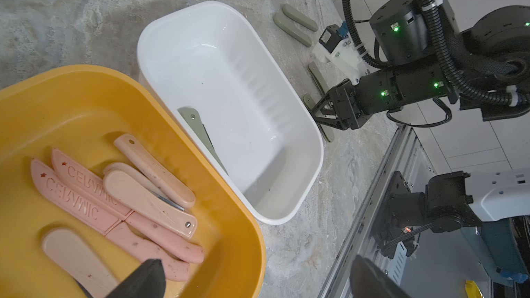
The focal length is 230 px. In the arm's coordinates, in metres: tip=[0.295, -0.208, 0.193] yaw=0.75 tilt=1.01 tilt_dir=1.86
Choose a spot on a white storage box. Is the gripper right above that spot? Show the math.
White storage box: pixel (209, 68)
Where the gripper would land: (161, 246)
Error right in the picture ≈ 0.032 m
Error up in the picture ≈ 0.206 m
Picture right, in the arm's axes = (cos(yaw), sin(yaw)) = (cos(0.75), sin(0.75)) = (0.732, 0.682)
Picture up, in the arm's axes = (-sin(yaw), cos(yaw)) = (-0.682, 0.732)
Move = error right × picture right + error up × picture up = 0.032 × (0.732, 0.682) + 0.206 × (-0.682, 0.732) = (-0.117, 0.173) m
Goal = tip + move = (0.295, -0.208) + (-0.117, 0.173) = (0.178, -0.035) m
Length of the move = √((-0.117)² + 0.173²) = 0.209 m
Lined up (within 0.02 m)? 0.209 ≥ 0.02, so no
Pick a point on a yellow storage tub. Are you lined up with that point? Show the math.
Yellow storage tub: pixel (5, 289)
Where the gripper would land: (161, 246)
Error right in the picture ≈ -0.101 m
Error up in the picture ≈ -0.023 m
Picture right, in the arm's axes = (cos(yaw), sin(yaw)) = (cos(0.75), sin(0.75)) = (0.732, 0.682)
Picture up, in the arm's axes = (-sin(yaw), cos(yaw)) = (-0.682, 0.732)
Move = error right × picture right + error up × picture up = -0.101 × (0.732, 0.682) + (-0.023) × (-0.682, 0.732) = (-0.058, -0.086) m
Goal = tip + move = (0.295, -0.208) + (-0.058, -0.086) = (0.237, -0.294) m
Length of the move = √((-0.058)² + (-0.086)²) = 0.104 m
Lined up (within 0.02 m)? 0.104 ≥ 0.02, so no
